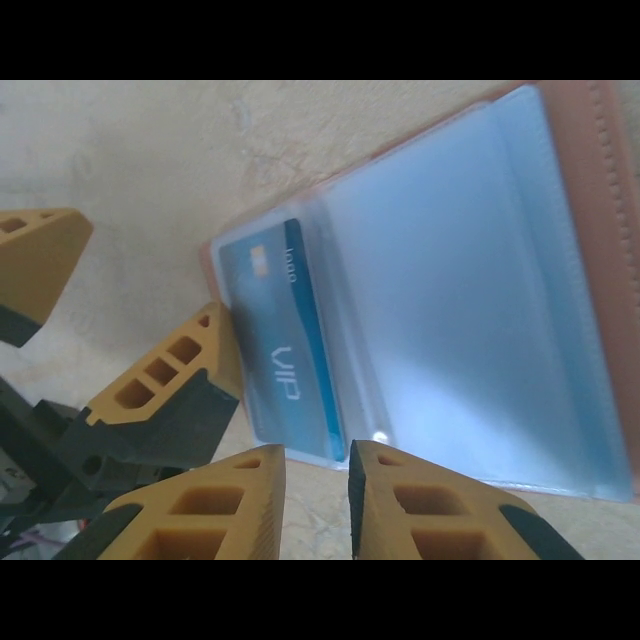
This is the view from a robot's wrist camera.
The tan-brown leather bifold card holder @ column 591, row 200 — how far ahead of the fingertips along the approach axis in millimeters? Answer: Close to 26 mm.
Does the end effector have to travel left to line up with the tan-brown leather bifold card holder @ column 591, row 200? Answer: no
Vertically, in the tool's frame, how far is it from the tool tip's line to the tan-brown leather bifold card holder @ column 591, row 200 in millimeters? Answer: Nudge it 56 mm up.
